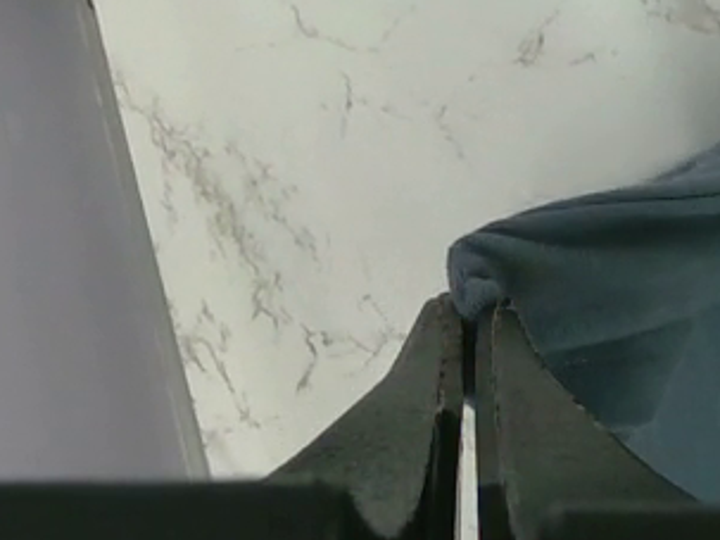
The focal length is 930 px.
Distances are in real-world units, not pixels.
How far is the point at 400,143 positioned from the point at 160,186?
0.11 metres

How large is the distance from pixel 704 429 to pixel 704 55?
0.362ft

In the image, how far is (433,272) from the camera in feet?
1.04

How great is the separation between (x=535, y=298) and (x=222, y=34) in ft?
0.81

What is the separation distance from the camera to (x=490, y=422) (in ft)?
0.31

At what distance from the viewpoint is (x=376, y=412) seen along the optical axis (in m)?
0.10

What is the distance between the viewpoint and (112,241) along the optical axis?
1.441 ft

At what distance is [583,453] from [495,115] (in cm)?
22.9

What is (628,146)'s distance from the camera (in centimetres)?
27.7

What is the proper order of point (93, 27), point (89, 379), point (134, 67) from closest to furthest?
point (134, 67), point (89, 379), point (93, 27)

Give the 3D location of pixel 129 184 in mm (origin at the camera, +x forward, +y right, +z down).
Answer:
(414, -98, -37)

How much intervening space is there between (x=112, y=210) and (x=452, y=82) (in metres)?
0.19

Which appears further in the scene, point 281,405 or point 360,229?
point 281,405

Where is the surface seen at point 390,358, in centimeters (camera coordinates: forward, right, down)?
(33.2, 1.2, 3.0)

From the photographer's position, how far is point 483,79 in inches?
11.91

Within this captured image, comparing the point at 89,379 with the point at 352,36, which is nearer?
the point at 352,36

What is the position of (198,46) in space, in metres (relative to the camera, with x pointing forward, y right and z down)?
(0.369, -0.062, -0.088)

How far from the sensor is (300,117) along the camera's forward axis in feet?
1.13

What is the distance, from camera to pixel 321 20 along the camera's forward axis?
336mm

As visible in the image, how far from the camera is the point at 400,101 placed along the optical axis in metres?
0.32

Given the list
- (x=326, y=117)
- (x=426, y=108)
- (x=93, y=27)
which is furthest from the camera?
(x=93, y=27)

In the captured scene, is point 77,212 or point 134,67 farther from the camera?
point 77,212

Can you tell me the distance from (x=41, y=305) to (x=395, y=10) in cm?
19.8
